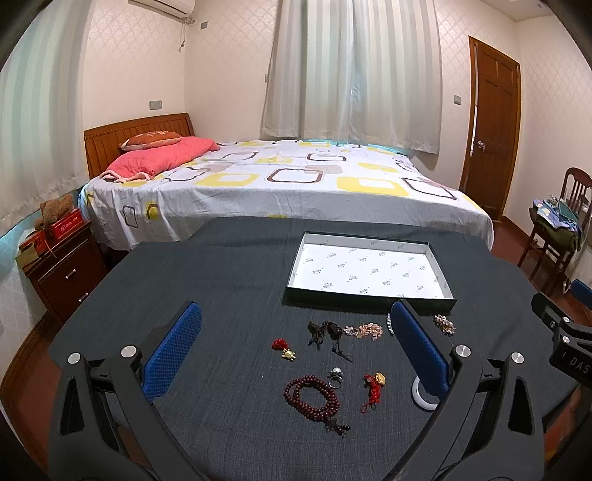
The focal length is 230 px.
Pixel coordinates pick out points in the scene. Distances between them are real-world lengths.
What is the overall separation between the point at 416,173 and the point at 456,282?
2.756ft

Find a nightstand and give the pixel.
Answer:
(63, 266)

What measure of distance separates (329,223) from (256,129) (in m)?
1.690

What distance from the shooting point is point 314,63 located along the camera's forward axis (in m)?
1.504

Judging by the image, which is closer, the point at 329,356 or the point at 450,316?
the point at 329,356

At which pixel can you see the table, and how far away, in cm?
[229,266], 48.7 cm

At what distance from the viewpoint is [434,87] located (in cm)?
143.6

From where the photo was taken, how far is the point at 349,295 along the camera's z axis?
36.8cm

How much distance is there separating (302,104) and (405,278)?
1.815m

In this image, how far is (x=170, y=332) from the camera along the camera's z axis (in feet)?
0.262

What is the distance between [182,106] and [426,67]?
2.389 meters

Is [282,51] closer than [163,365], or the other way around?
[163,365]

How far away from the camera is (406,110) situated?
5.210 ft

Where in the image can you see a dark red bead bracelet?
(312, 399)

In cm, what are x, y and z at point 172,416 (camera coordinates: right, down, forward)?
(-16.2, 23.2, 19.8)

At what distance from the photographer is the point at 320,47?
1.429m

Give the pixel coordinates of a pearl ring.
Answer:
(336, 376)

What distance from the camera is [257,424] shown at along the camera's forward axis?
0.685 feet

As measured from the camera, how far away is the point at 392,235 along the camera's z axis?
63.2 centimetres

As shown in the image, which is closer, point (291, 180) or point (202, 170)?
point (291, 180)

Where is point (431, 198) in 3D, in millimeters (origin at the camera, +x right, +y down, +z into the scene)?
(480, -144, 699)

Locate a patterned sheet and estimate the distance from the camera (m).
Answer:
[289, 181], 0.833 m
